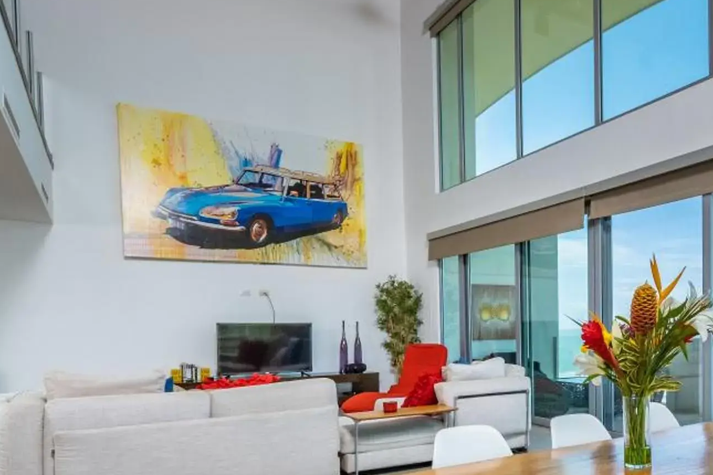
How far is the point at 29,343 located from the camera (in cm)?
760

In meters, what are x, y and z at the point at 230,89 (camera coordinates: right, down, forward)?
(-1.30, -1.68, 8.57)

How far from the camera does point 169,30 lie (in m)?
8.51

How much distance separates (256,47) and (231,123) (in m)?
1.04

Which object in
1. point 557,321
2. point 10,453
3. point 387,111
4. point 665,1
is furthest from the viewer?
point 387,111

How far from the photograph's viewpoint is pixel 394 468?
466cm

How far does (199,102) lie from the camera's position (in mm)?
8457

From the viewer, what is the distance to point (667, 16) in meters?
4.80

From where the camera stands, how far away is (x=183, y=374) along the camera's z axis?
7501 mm

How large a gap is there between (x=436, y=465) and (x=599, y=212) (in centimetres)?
393

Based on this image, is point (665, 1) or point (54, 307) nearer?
point (665, 1)

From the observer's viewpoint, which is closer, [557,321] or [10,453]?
[10,453]

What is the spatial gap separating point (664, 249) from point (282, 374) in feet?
15.9

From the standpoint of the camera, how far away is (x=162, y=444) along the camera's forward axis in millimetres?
3909

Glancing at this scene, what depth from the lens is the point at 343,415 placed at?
15.6 feet

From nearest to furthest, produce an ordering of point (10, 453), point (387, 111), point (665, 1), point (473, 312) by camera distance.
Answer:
point (10, 453), point (665, 1), point (473, 312), point (387, 111)

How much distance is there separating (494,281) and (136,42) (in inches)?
190

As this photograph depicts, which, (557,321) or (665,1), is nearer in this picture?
(665,1)

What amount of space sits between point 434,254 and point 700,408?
446 centimetres

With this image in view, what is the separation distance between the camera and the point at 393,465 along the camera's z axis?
15.1 ft

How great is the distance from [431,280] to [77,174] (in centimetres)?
401

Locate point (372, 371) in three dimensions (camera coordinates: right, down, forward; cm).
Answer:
(27, 175, 797)

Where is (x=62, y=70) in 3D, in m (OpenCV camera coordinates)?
(-2.87, -1.64, 8.16)
